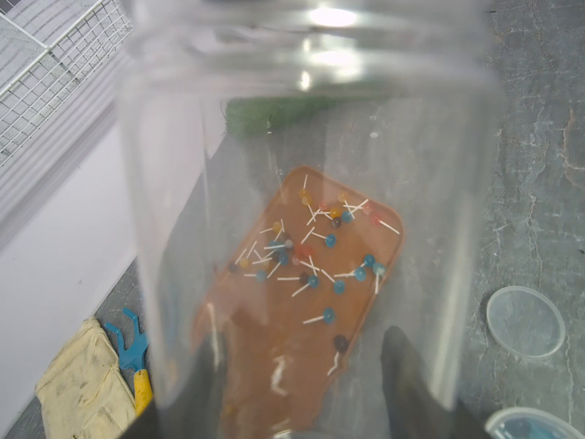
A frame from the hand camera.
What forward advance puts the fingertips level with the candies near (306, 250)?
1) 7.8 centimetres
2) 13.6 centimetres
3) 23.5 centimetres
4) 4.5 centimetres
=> 3
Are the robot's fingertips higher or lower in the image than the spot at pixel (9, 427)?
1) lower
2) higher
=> 2
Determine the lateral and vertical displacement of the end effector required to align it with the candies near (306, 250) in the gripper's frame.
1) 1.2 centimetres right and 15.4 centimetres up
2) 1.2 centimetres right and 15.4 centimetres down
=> 2
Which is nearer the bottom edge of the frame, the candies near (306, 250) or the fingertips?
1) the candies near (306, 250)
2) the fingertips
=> 2
